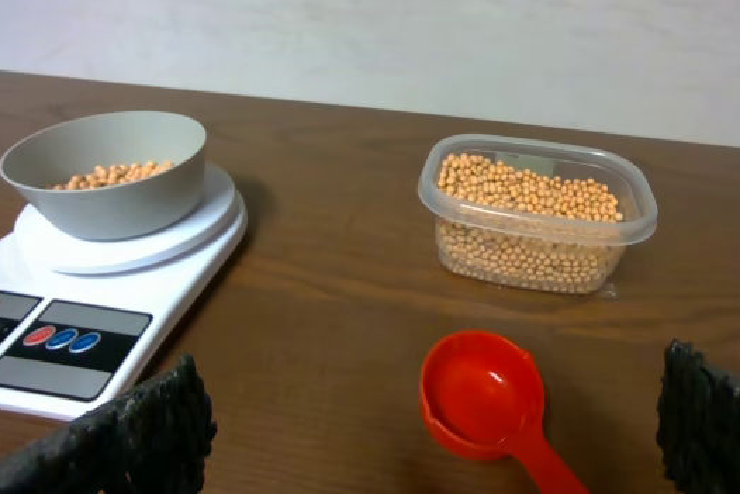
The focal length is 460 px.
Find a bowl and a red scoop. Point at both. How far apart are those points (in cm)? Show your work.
Bowl: at (117, 211), depth: about 27.8 cm
Red scoop: at (480, 380), depth: about 26.1 cm
Difference in the image plane: about 24.1 cm
Depth difference = 27.8 - 26.1 = 1.7 cm
Straight-line distance = sqrt(difference in the image plane^2 + depth difference^2) = sqrt(24.1^2 + 1.7^2) = 24.2 cm
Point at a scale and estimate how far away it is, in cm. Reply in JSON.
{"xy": [86, 301], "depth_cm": 27.6}
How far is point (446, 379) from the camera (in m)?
0.258
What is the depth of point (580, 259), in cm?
30.4
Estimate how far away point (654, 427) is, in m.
0.252
